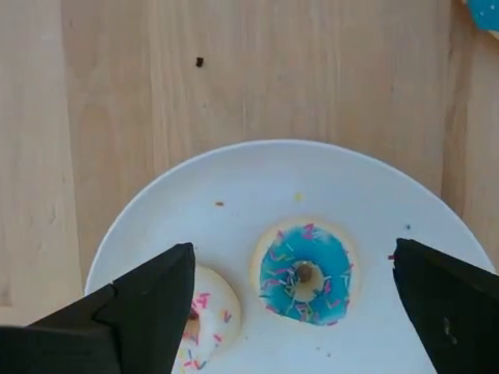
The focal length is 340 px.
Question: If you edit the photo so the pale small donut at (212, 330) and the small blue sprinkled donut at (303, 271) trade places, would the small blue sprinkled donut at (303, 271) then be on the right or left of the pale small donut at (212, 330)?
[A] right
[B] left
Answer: B

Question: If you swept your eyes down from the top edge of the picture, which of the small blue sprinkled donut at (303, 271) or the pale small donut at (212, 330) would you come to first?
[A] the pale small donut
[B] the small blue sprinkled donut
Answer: B

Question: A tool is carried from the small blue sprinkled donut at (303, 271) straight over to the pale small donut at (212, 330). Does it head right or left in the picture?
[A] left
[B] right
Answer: A

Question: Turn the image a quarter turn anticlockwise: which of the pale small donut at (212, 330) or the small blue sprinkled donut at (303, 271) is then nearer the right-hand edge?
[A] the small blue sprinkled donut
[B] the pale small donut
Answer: B

